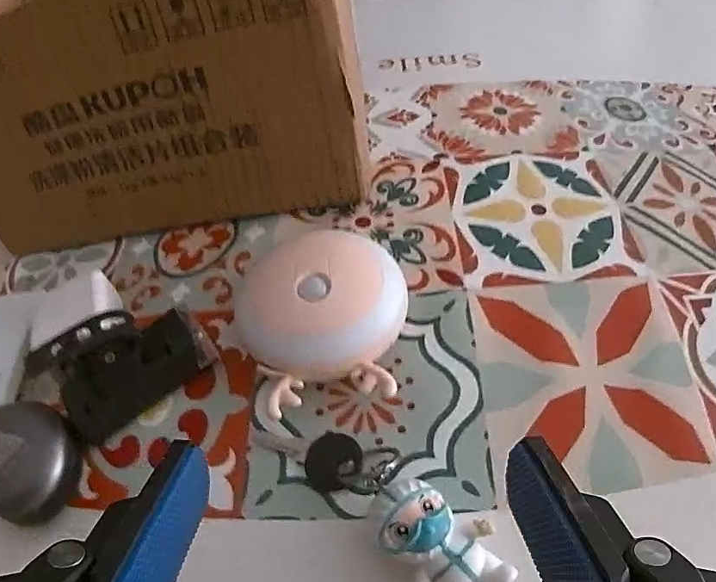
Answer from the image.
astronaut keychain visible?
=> yep
